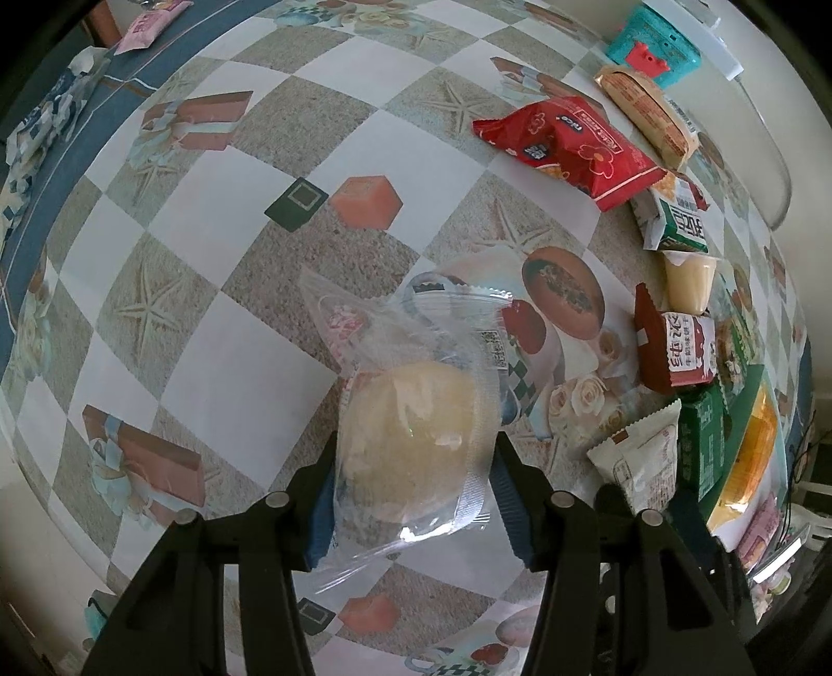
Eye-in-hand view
If the arm is centered on the round pale pastry at (411, 423) and needs to be centered on the red packet at (561, 137), does it move right or left in the camera view?
A: right
B: left

A: right

Camera's view: is leftward or rightward the way to push the round pale pastry at (411, 423) so it ends up touching the red packet at (561, 137)?
A: rightward
B: leftward

A: rightward

